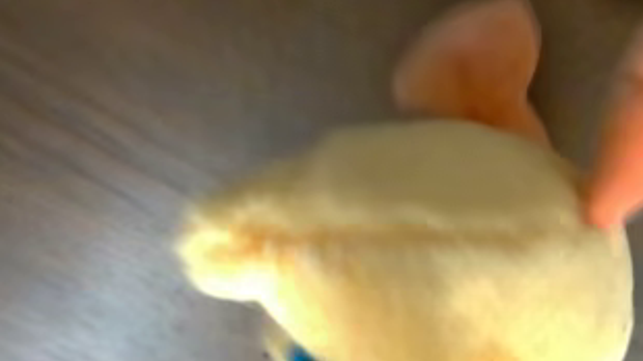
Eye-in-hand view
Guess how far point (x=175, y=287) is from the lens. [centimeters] Roughly 20.6 centimeters from the viewpoint.
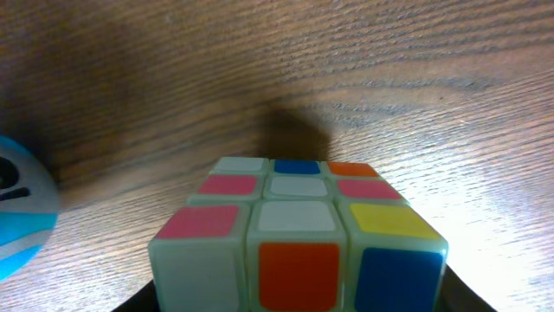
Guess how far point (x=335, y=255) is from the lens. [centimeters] Roughly 5.9 centimeters from the viewpoint.
